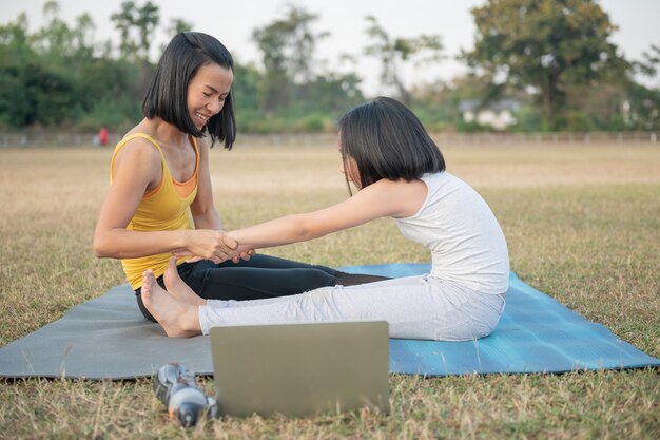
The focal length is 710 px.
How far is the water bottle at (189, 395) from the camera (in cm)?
229.1
